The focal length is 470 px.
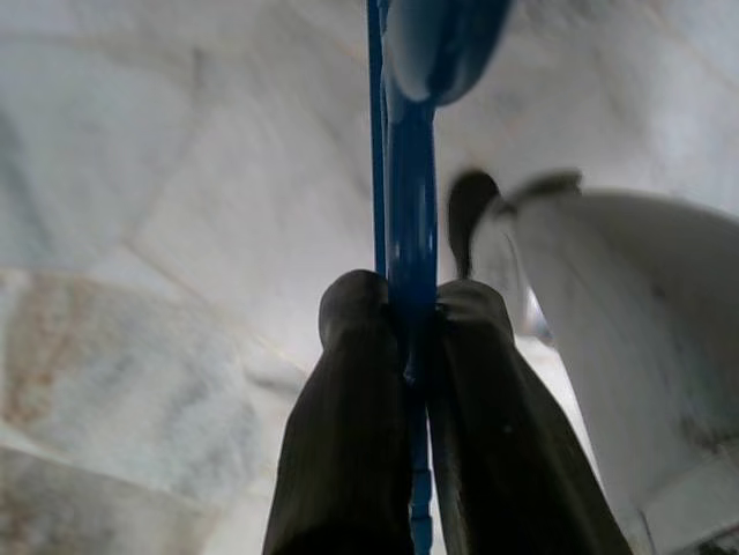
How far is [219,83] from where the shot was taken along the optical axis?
57.6 cm

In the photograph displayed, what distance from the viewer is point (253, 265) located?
2.073 ft

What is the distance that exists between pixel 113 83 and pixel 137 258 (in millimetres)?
223

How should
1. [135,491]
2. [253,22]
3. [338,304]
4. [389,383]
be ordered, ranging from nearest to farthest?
[389,383]
[338,304]
[253,22]
[135,491]

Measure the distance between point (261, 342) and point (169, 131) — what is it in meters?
0.301

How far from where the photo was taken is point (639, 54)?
1.763ft

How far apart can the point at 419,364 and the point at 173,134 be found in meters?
0.605

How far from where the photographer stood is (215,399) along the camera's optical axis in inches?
26.90

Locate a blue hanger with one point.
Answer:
[411,172]

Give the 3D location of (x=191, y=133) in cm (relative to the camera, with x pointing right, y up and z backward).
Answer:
(-22.8, 18.1, -59.2)

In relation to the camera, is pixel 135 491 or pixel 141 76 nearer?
pixel 141 76

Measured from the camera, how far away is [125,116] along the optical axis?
0.595m

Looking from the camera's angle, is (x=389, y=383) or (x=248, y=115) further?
(x=248, y=115)

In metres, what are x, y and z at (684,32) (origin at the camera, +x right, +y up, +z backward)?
(0.354, 0.276, -0.530)

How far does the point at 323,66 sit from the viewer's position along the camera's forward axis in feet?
1.841

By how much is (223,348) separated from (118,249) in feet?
0.643

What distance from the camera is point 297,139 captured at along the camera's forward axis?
0.583m

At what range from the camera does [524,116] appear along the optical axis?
558 millimetres
